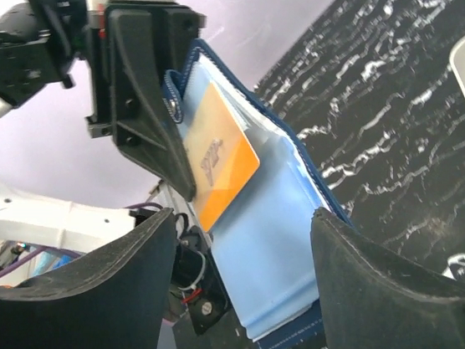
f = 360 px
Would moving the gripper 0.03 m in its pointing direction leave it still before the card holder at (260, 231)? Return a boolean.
False
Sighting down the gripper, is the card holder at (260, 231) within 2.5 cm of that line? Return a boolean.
False
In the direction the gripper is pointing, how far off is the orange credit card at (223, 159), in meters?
0.046
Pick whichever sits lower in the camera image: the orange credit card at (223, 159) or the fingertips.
The fingertips
